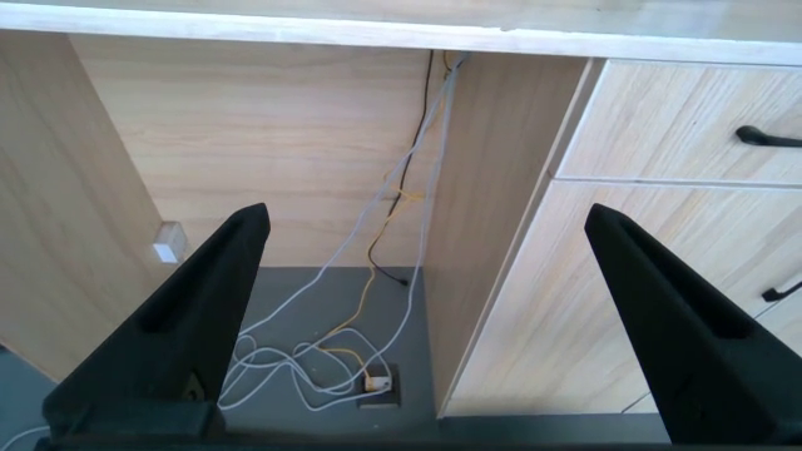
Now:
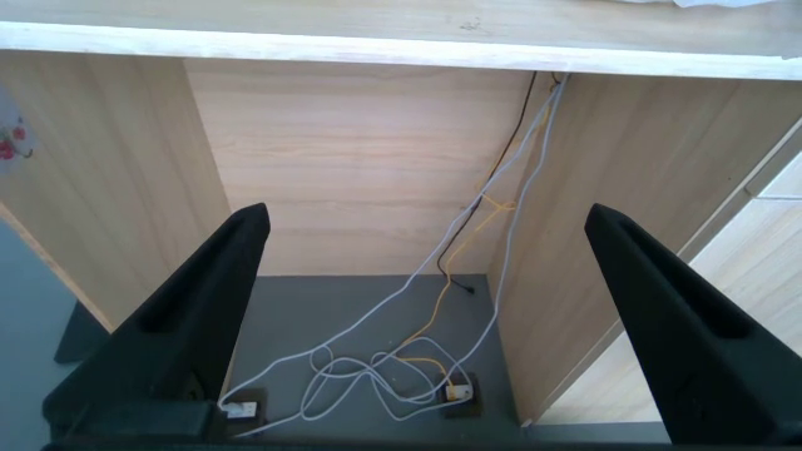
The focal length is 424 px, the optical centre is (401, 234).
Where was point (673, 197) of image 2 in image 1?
[512, 181]
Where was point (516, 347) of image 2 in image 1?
[435, 340]
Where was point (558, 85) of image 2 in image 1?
[450, 73]
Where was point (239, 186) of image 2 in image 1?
[156, 175]
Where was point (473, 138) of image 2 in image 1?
[381, 128]
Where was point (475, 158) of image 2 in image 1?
[387, 148]
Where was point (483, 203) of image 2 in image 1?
[404, 194]
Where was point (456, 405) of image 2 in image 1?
[373, 396]
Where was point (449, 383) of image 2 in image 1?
[366, 375]
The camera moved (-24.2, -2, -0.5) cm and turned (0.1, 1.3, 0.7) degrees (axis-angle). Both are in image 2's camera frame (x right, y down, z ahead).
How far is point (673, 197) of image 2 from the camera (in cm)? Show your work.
In image 1: (512, 181)
Lens distortion: small
Corrected for the turn = (512, 181) rotated by (-0.1, -1.3, -0.7) degrees = (501, 181)
Shift in x = 501 - 673 = -172 px
Pixels from centre = 501 - 401 = 100 px
Depth = (focal length * move right - pixels from centre * move ahead) / shift = (424 * (-24.2) - 100 * (-0.5)) / (-172) = (-10260.8 - (-50)) / (-172) = -10210.8 / (-172) = 59.4 cm
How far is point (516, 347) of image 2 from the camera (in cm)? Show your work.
In image 1: (435, 340)
Lens distortion: small
Corrected for the turn = (435, 340) rotated by (-0.1, -1.3, -0.7) degrees = (427, 340)
Shift in x = 427 - 516 = -89 px
Pixels from centre = 427 - 401 = 26 px
Depth = (focal length * move right - pixels from centre * move ahead) / shift = (424 * (-24.2) - 26 * (-0.5)) / (-89) = (-10260.8 - (-13)) / (-89) = -10247.8 / (-89) = 115.1 cm
